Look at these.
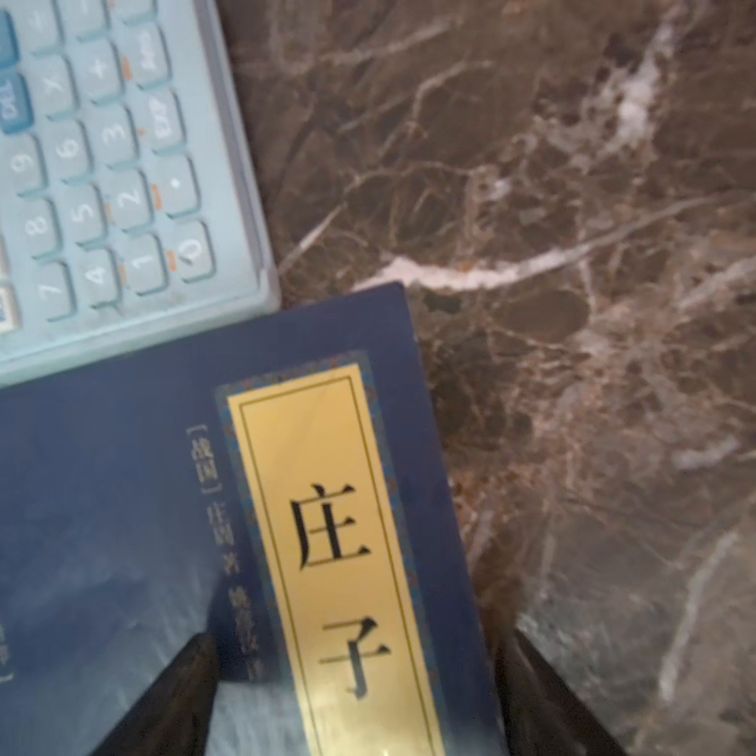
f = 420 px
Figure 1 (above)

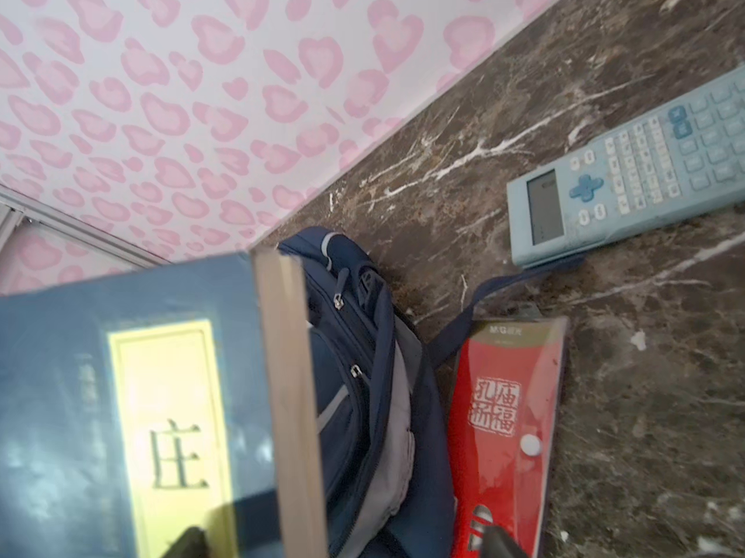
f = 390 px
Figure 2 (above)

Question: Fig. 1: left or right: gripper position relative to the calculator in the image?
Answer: right

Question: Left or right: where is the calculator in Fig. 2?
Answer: right

